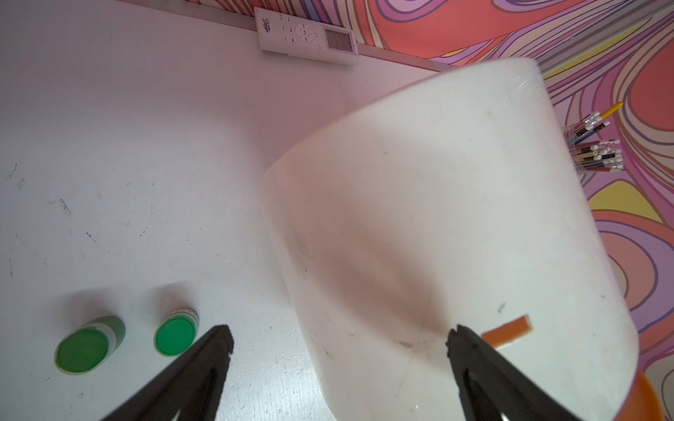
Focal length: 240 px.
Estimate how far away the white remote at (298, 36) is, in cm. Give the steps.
Physical size ~ 15.1 cm
Edges: (257, 27), (357, 51)
Apparent size = sqrt((357 - 257)**2 + (51 - 27)**2) = 103 px
Depth = focal length * physical size / apparent size = 240 * 15.1 / 103 = 35.2 cm
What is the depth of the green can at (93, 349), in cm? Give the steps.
Physical size ~ 3.2 cm
Edges: (78, 328), (102, 362)
Apparent size = sqrt((102 - 78)**2 + (362 - 328)**2) = 42 px
Depth = focal length * physical size / apparent size = 240 * 3.2 / 42 = 18.3 cm
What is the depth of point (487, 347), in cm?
8.0
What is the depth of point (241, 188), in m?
0.287
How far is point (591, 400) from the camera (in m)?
0.107
